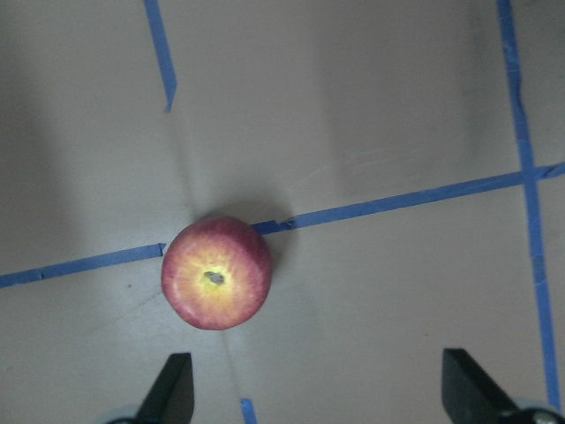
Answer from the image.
Find the distance between pixel <425, 159> and pixel <518, 55>. Give it in centimetres. Just the number.
9
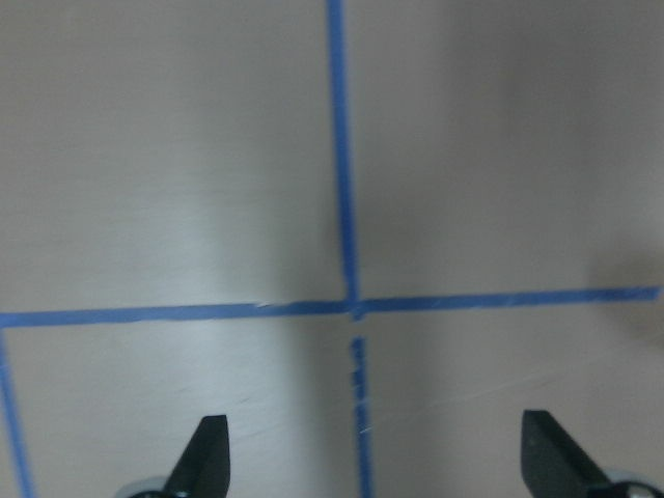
Find the distance between pixel <342, 427> and pixel <34, 469>. Give it in centimetres. Just the number.
22
